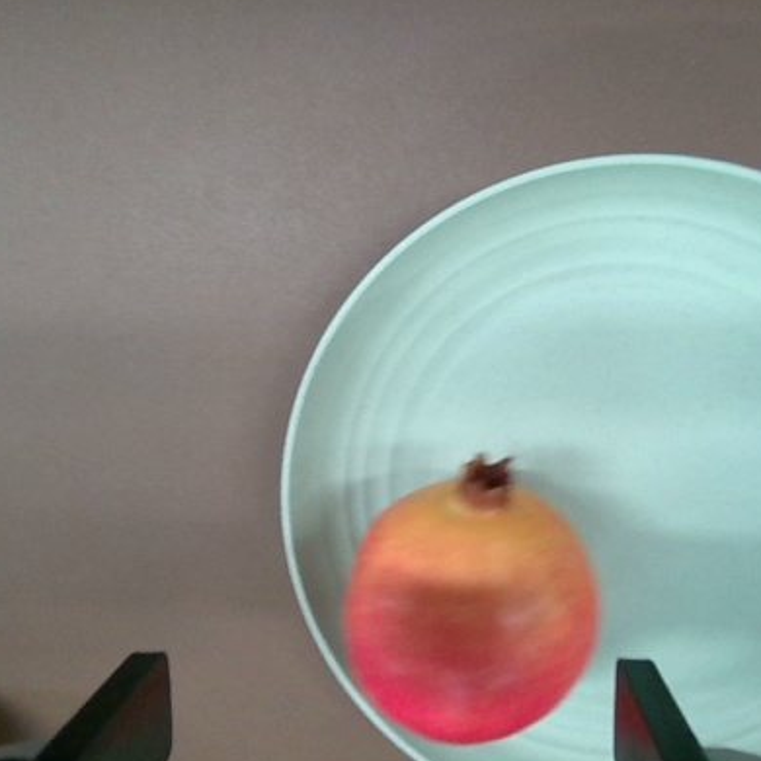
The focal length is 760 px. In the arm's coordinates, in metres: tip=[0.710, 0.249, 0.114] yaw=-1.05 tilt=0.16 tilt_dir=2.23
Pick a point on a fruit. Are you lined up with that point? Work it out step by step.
Fruit: pixel (473, 601)
Where the gripper would land: (436, 589)
Gap right in the image ≈ 0.010 m
Gap up in the image ≈ -0.003 m
Image right, in the arm's axes = (cos(yaw), sin(yaw)) = (cos(-1.05), sin(-1.05)) = (0.498, -0.867)
Image up, in the arm's axes = (-sin(yaw), cos(yaw)) = (0.867, 0.498)
Move = gap right × image right + gap up × image up = 0.010 × (0.498, -0.867) + (-0.003) × (0.867, 0.498) = (0.002, -0.010) m
Target = tip + move = (0.710, 0.249) + (0.002, -0.010) = (0.712, 0.239) m
Length of the move = √(0.002² + (-0.010)²) = 0.010 m
Lined up (within 0.02 m)? 0.010 < 0.02, so yes
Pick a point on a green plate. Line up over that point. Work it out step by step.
Green plate: pixel (703, 358)
Where the gripper would land: (436, 589)
Gap right in the image ≈ 0.080 m
Gap up in the image ≈ 0.060 m
Image right, in the arm's axes = (cos(yaw), sin(yaw)) = (cos(-1.05), sin(-1.05)) = (0.498, -0.867)
Image up, in the arm's axes = (-sin(yaw), cos(yaw)) = (0.867, 0.498)
Move = gap right × image right + gap up × image up = 0.080 × (0.498, -0.867) + 0.060 × (0.867, 0.498) = (0.092, -0.039) m
Target = tip + move = (0.710, 0.249) + (0.092, -0.039) = (0.802, 0.210) m
Length of the move = √(0.092² + (-0.039)²) = 0.100 m
Lined up before the move (within 0.02 m)? 0.100 ≥ 0.02, so no
